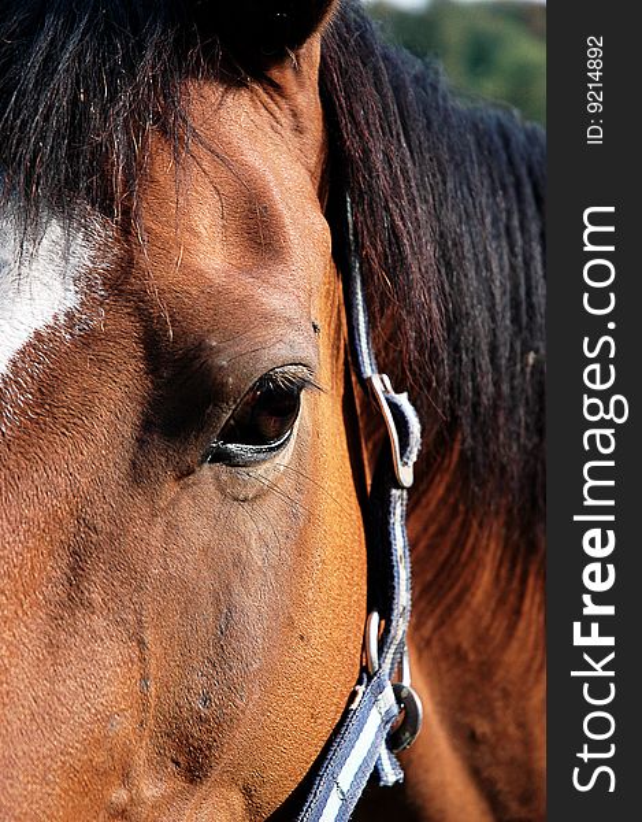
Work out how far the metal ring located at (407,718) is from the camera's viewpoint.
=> ~894 mm
